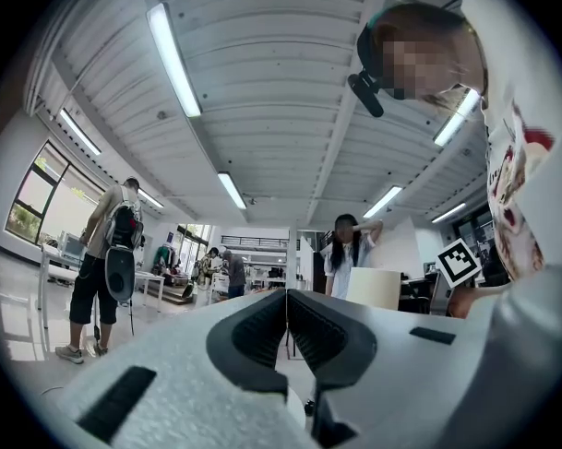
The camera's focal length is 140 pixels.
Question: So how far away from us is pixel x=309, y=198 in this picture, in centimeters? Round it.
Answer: About 309 centimeters.

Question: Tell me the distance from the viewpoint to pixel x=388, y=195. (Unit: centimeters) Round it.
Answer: 222 centimeters from the camera.

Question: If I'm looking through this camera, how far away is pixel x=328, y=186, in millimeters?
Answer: Pixel x=328, y=186 sits about 2838 millimeters away.

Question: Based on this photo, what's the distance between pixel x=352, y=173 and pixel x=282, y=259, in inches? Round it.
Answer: Around 119 inches, point to point.

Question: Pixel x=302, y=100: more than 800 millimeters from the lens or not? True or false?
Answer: True

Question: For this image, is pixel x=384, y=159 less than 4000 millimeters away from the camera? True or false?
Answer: True

